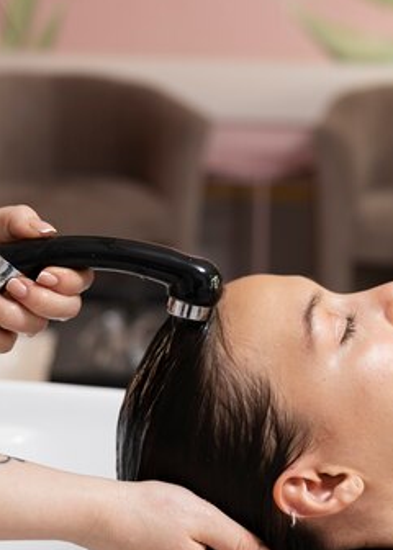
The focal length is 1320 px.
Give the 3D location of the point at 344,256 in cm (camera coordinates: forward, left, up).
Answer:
(417, -47, 6)

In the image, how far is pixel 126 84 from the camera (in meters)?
4.51

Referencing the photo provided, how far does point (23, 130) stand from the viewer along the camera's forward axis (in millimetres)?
4461

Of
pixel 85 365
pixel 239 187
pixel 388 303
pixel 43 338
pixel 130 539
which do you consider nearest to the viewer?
pixel 130 539

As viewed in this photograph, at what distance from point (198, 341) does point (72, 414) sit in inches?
15.8

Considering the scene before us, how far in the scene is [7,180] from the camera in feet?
14.3

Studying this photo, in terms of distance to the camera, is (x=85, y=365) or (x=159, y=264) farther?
(x=85, y=365)

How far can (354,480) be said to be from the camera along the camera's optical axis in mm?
1205

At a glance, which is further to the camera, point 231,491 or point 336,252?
point 336,252

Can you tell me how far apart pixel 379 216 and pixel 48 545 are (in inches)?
112

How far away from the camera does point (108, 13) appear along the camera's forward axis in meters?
4.69

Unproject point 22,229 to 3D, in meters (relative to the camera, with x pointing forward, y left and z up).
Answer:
(1.24, 0.16, 0.04)

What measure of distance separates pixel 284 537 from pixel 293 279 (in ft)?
0.83

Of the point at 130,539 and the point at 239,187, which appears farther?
the point at 239,187

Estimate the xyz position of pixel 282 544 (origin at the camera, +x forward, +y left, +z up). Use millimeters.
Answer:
(1226, -81, -253)

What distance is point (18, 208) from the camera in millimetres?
1267

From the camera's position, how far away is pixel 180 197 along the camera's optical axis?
4256 millimetres

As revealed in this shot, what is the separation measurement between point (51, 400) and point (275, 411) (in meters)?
0.46

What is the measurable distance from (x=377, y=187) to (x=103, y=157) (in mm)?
938

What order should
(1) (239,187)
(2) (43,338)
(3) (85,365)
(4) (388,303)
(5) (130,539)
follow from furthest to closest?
1. (1) (239,187)
2. (2) (43,338)
3. (3) (85,365)
4. (4) (388,303)
5. (5) (130,539)

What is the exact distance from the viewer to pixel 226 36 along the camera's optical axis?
185 inches

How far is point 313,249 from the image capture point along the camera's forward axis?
4630 millimetres

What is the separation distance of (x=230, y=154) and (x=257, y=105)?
21 cm
